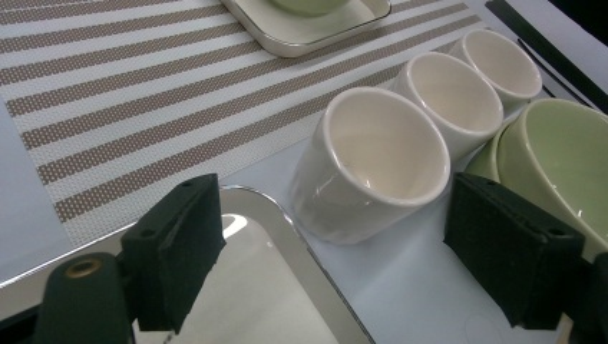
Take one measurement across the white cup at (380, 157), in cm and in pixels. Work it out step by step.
Real size ≈ 8.3 cm
Edge pixels: (337, 243), (408, 102)
Size in the image = √((408 − 337)² + (243 − 102)²) = 158 px
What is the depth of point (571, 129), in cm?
19.3
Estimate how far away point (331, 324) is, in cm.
15.3
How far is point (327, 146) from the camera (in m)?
0.13
